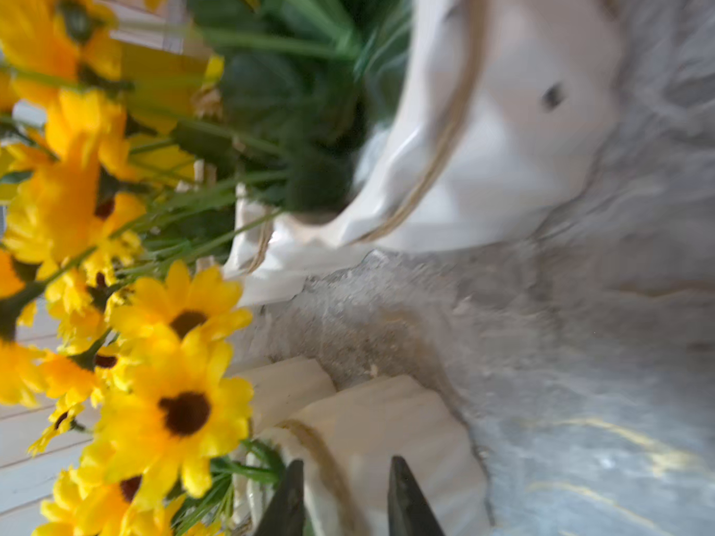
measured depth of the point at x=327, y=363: 25.7 centimetres
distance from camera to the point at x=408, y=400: 16.6 centimetres
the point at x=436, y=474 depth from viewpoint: 14.1 centimetres
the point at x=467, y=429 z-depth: 16.0 centimetres
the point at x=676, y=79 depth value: 9.8 centimetres
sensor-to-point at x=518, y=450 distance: 14.1 centimetres
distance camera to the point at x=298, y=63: 9.9 centimetres
